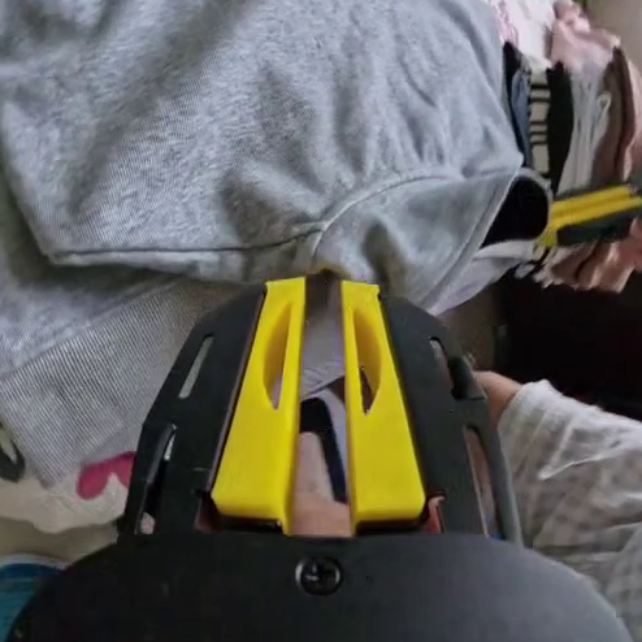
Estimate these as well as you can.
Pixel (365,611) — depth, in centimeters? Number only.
4.3
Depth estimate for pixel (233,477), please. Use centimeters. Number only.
6.6
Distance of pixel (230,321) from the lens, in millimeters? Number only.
98
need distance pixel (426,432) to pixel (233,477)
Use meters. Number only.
0.040
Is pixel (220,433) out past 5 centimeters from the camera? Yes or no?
Yes.
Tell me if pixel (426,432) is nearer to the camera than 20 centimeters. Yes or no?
Yes.
